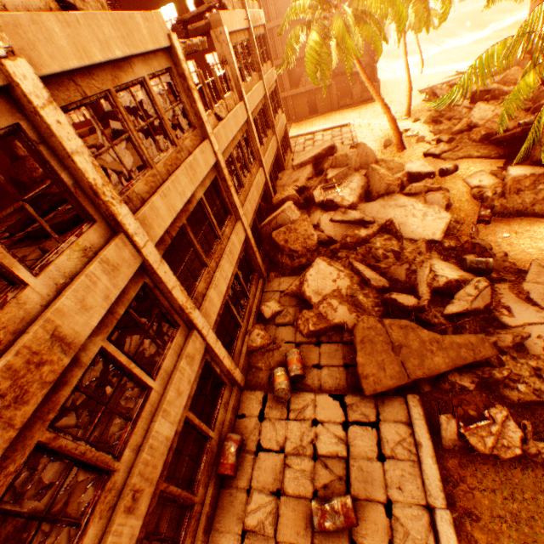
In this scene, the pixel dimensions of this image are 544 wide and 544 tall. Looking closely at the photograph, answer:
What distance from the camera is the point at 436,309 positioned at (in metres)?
8.91

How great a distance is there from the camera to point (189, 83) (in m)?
7.56

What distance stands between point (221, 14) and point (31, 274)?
12.2 meters

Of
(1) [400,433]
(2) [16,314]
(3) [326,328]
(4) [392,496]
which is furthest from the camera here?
(3) [326,328]

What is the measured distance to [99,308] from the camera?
434cm

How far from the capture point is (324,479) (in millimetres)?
6766

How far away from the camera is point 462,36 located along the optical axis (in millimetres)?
53969

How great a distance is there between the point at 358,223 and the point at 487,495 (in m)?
9.83

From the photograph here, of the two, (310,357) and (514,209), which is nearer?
(310,357)

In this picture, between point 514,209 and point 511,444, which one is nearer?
point 511,444

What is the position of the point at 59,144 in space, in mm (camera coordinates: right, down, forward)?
(-3078, -1844, 3947)

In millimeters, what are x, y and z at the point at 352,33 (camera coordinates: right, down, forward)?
(4139, -12286, 14016)

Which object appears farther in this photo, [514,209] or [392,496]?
[514,209]

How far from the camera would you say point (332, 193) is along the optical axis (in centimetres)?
1367

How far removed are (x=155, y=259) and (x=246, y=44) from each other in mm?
14856

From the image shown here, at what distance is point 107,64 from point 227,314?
27.7ft

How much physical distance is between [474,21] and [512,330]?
78771 millimetres

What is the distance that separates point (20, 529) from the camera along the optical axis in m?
4.64

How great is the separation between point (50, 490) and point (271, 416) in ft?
17.0

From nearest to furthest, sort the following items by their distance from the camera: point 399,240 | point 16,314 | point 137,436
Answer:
point 16,314 < point 137,436 < point 399,240

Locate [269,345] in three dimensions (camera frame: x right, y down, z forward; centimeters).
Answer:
(-11, 271, 1001)

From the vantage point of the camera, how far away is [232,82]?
11375 mm

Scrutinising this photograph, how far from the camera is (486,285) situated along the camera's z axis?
332 inches
